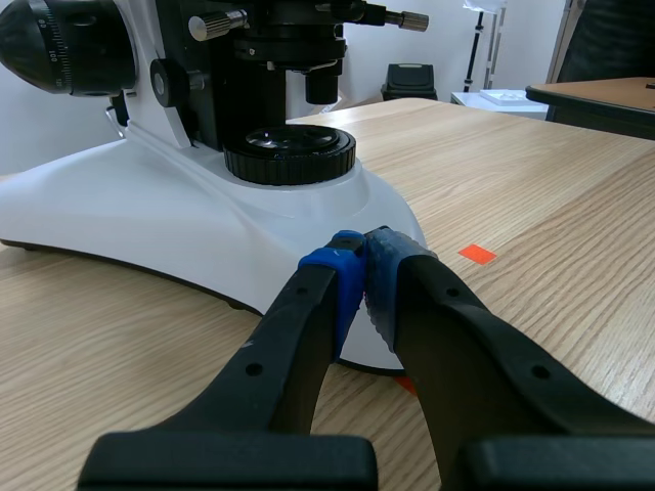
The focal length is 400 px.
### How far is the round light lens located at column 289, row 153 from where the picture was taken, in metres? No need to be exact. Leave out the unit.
0.18

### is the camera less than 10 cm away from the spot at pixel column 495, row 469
yes

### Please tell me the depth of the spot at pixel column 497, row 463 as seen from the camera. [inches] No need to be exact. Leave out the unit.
2

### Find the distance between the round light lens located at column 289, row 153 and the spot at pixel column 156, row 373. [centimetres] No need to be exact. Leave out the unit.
12

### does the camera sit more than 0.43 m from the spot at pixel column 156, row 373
no

